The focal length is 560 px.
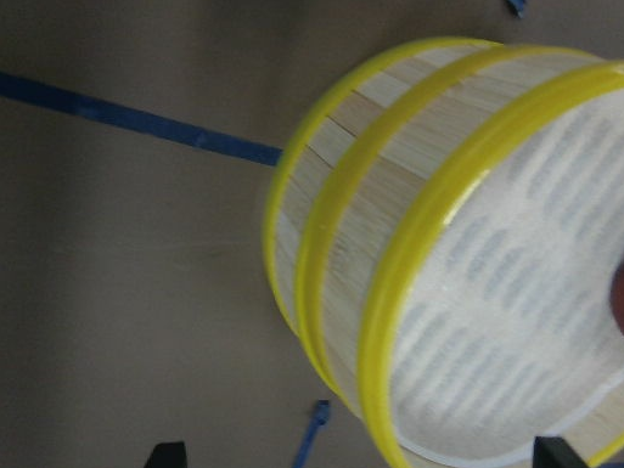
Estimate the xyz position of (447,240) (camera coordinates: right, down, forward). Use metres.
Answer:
(0.059, 0.003, 0.246)

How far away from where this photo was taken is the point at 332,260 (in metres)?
0.236

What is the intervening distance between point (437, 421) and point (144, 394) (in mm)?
175

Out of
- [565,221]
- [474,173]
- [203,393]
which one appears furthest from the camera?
[203,393]

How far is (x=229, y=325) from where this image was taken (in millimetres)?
341

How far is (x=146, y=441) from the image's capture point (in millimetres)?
359

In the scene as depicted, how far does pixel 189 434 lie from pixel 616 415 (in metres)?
0.263

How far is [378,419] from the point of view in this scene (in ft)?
0.748

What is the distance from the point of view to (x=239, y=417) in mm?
378

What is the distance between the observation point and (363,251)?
21.9 centimetres

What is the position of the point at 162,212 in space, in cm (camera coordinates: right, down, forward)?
(-7.8, -1.1, 29.4)

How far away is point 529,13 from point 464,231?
15.3cm

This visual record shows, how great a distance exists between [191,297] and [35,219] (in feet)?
0.304

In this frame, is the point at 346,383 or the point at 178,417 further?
the point at 178,417

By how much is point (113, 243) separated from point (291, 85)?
12.2cm

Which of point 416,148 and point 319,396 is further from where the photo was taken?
point 319,396

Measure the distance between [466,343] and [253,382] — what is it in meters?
0.150

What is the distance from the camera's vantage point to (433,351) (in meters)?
0.277

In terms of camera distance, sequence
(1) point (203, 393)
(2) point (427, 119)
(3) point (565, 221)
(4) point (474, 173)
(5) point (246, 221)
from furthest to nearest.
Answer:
(1) point (203, 393) > (5) point (246, 221) > (3) point (565, 221) > (2) point (427, 119) > (4) point (474, 173)

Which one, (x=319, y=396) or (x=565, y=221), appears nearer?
(x=565, y=221)

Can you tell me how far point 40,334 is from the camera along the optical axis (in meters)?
0.300

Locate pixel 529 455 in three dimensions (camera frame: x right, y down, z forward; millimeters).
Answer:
(124, 126, 315)

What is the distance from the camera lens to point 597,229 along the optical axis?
0.288 m
